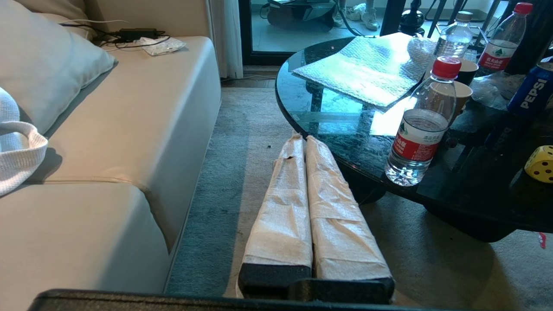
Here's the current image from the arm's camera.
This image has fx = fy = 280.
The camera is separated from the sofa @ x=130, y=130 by 617 mm.
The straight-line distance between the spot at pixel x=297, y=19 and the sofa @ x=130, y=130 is 2497 mm.
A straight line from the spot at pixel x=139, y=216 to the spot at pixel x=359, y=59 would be 798 mm long.
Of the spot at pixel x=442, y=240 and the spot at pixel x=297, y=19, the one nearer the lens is the spot at pixel x=442, y=240.
